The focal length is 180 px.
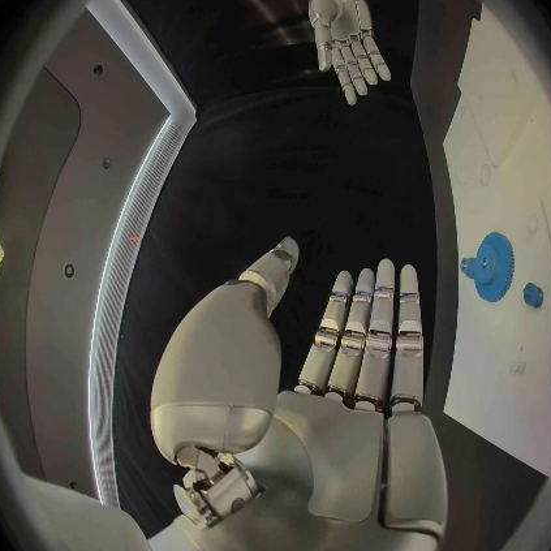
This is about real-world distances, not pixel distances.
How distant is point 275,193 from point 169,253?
0.719 m

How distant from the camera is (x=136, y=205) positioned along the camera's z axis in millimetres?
1190

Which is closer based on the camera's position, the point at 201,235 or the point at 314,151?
the point at 314,151

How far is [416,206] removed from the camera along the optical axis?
1.737ft

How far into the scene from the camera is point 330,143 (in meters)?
0.761

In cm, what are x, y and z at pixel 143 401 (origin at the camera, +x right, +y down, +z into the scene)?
(-82.8, 59.9, 82.3)

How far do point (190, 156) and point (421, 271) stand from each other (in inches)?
64.20

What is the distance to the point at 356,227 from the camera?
24.15 inches

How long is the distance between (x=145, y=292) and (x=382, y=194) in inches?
55.78

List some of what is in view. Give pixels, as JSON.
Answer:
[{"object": "gear", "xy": [490, 258]}]

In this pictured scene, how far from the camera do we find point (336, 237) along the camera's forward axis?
2.081 feet

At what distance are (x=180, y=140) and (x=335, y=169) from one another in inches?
61.73

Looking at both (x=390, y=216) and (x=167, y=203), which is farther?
(x=167, y=203)

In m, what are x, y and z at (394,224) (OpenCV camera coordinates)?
(0.427, -0.156, 0.554)

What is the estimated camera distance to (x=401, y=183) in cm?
57.5

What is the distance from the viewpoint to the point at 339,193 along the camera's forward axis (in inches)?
26.65

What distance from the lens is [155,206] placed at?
4.291 ft

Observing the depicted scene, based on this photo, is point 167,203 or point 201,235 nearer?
point 201,235
